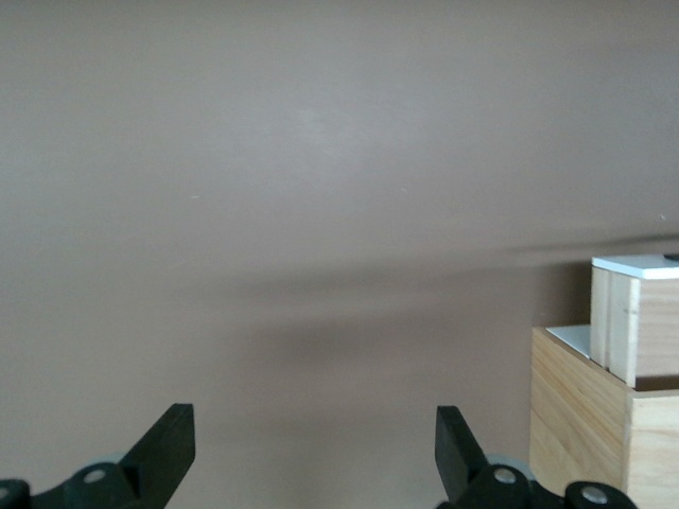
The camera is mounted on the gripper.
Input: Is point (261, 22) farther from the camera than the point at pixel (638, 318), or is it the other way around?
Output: Point (261, 22), it's more distant.
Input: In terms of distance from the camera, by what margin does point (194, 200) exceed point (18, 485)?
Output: Just about 443 millimeters.
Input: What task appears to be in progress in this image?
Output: No clear task; the gripper is empty
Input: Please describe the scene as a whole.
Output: A plain greyish-brown wall with soft shadows fills most of the view. Two black gripper fingers extend into the frame from the bottom, with nothing held between them. On the right, a smaller light wooden box-like structure with a white top rests on a larger wooden one, and part of a dark object is visible on top at the edge of the frame.
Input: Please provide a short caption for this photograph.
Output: Gripper view of a plain wall
